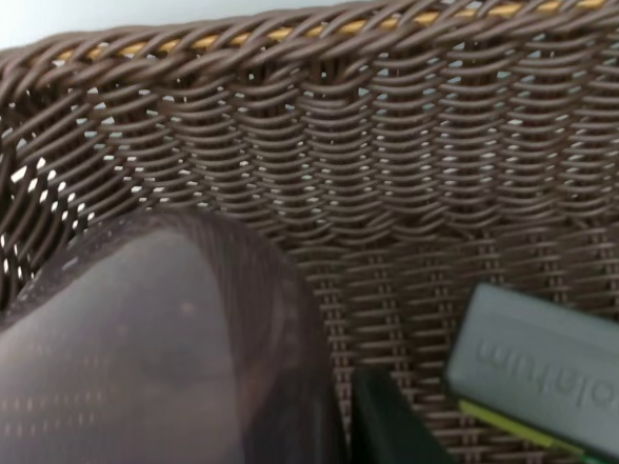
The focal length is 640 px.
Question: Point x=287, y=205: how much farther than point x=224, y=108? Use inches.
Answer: around 1.6 inches

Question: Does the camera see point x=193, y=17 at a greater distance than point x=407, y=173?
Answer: yes

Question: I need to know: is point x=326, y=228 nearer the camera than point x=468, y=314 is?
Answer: no

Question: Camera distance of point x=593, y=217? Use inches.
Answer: around 9.5 inches

